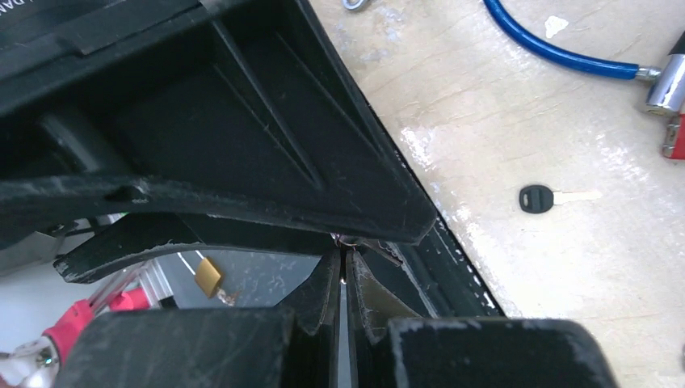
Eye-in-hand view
Operator: Please report the distance between the lens and the point at column 196, row 253.
Robot: 580 millimetres
Operator: camera distance: the point at column 310, row 140 less than the point at column 607, row 317? True or false?
Robot: true
Operator: please estimate depth for the point at column 270, row 44
Robot: 102 millimetres
Operator: The point at column 120, row 233 nearer to the lens than the point at column 197, row 156? True or false?
Robot: false
Operator: From where this photo was taken, how far away is the point at column 540, row 137?
Robot: 319 millimetres
Operator: Estimate the real-world distance between the point at column 196, row 253 and the point at column 120, row 233.
Robot: 483 millimetres
Operator: Tell me the distance between the point at column 270, row 44 and the point at column 540, row 137.
Robot: 294 millimetres
